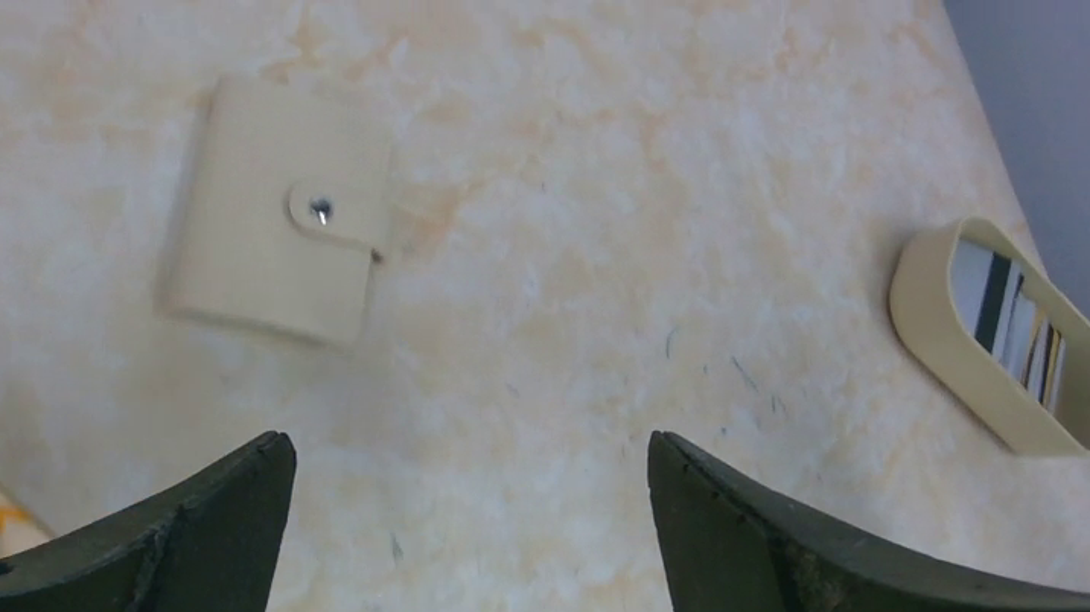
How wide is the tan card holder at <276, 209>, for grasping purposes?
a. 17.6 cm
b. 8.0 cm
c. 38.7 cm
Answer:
b. 8.0 cm
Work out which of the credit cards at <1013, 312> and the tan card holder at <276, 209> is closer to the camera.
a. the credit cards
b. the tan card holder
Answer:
b. the tan card holder
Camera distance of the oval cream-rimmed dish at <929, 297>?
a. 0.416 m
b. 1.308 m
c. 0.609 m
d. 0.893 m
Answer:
a. 0.416 m
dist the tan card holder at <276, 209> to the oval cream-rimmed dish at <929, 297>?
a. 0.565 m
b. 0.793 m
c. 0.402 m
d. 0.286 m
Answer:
c. 0.402 m
